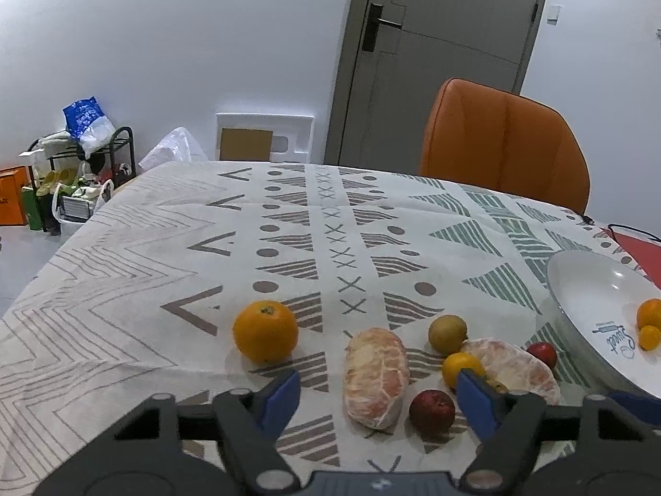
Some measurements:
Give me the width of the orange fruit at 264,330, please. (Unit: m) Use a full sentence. The orange fruit at 264,330 has a width of 0.039 metres.
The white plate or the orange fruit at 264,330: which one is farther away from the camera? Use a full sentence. Comparing the orange fruit at 264,330 and the white plate, the more distant object is the white plate.
